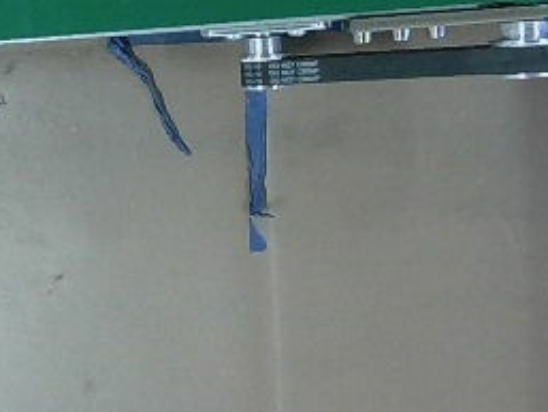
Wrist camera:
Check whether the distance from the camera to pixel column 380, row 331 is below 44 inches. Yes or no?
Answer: Yes
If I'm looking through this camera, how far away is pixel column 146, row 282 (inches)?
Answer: ~18.2 inches
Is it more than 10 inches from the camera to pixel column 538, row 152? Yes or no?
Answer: Yes
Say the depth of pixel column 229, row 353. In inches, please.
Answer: ~18.5 inches
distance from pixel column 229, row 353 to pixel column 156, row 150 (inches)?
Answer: ~3.9 inches
